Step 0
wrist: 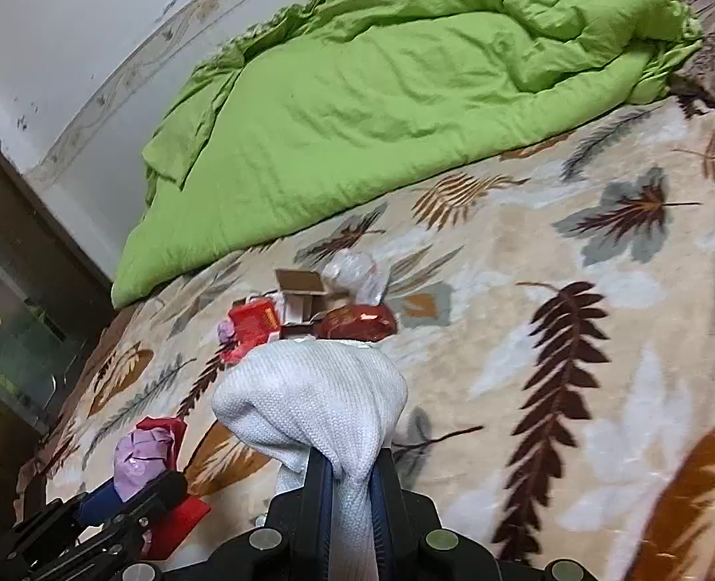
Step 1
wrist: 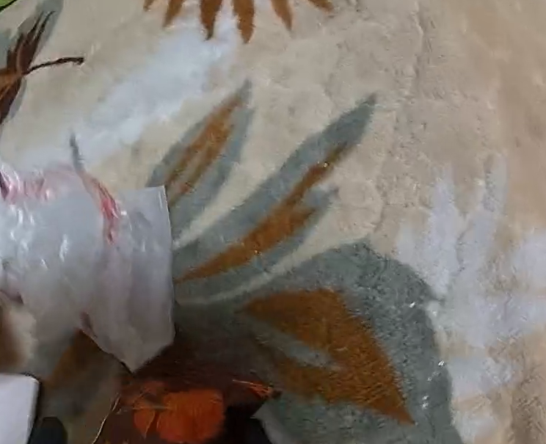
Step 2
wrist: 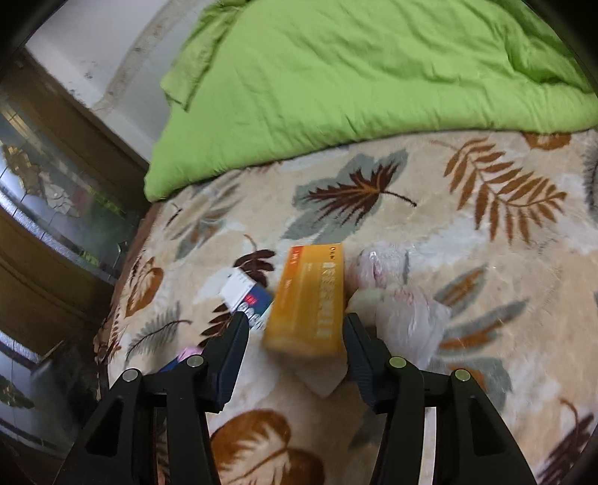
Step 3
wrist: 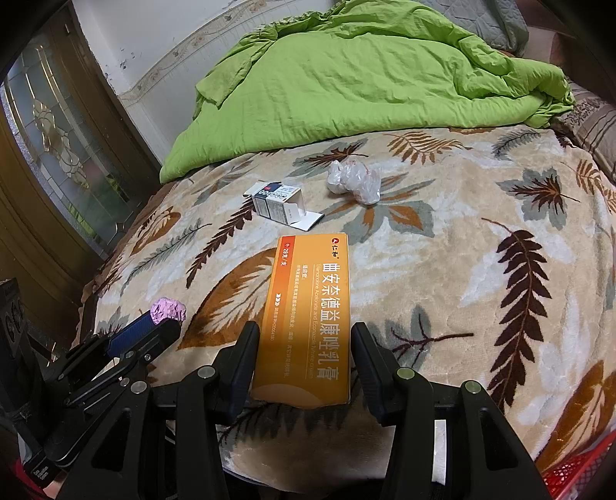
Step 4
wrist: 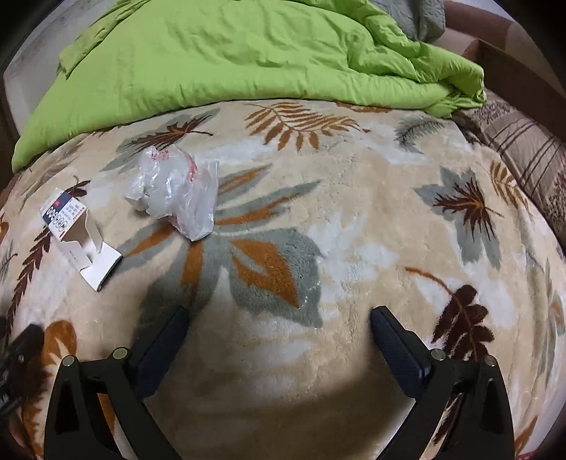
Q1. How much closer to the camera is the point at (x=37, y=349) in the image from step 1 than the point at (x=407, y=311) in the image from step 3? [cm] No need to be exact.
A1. 3 cm

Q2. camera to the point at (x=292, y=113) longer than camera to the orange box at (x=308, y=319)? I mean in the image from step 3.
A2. yep

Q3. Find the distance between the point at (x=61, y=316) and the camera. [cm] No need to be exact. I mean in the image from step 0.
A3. 105 cm

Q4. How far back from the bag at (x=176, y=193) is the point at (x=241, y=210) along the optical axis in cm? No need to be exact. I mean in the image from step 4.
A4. 3 cm

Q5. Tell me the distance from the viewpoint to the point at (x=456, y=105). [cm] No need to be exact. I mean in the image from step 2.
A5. 18 cm

